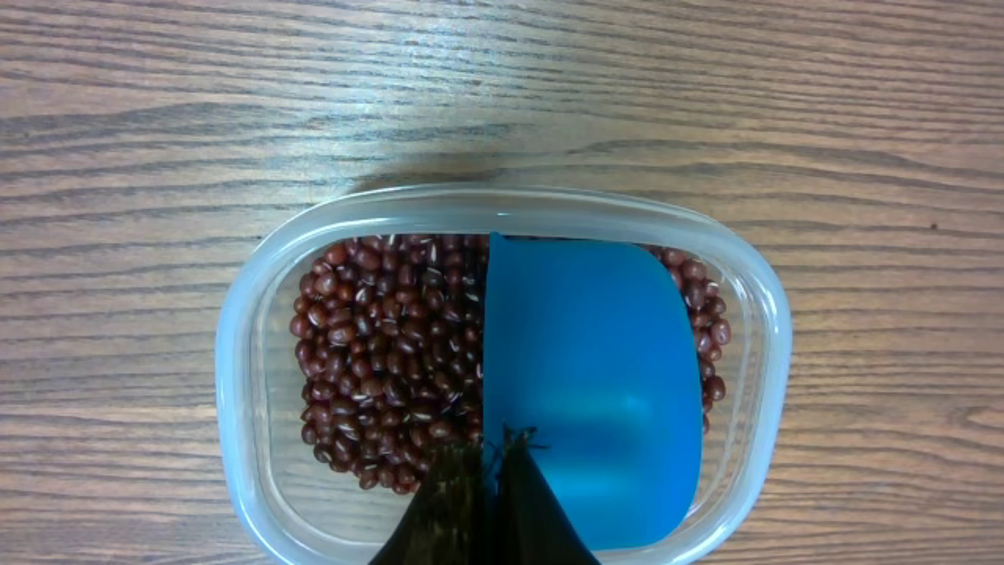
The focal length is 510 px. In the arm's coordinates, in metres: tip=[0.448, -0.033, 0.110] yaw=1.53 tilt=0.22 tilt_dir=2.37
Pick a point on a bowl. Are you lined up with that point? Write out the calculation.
Bowl: at (549, 212)
Spot straight below the gripper: (467, 338)
Gap right in the image ≈ 0.021 m
Gap up in the image ≈ 0.041 m
Image right, in the arm's axes = (cos(yaw), sin(yaw)) = (cos(1.53), sin(1.53)) = (0.041, 0.999)
Image up, in the arm's axes = (-sin(yaw), cos(yaw)) = (-0.999, 0.041)
Move = gap right × image right + gap up × image up = 0.021 × (0.041, 0.999) + 0.041 × (-0.999, 0.041) = (-0.040, 0.023) m
Goal = tip + move = (0.448, -0.033) + (-0.040, 0.023) = (0.408, -0.010) m
Length of the move = √((-0.040)² + 0.023²) = 0.046 m
Lined up (within 0.02 m)? 0.046 ≥ 0.02, so no
